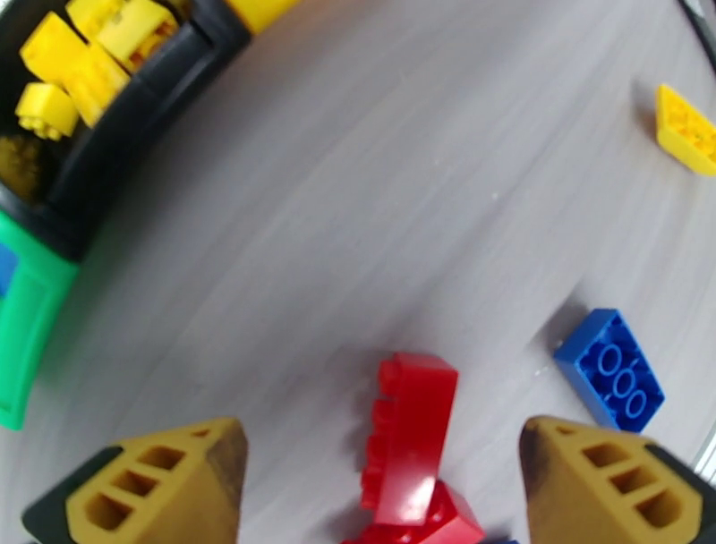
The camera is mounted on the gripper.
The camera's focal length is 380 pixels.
1. Distance, please: fingertips to the red lego at (411, 420).
Distance is 2.6 cm.
2. the depth at the blue lego at (602, 361)?
About 13.8 cm.
3. How far must the arm move sideways so the gripper is aligned with the blue lego at (602, 361)?
About 9.9 cm to the right.
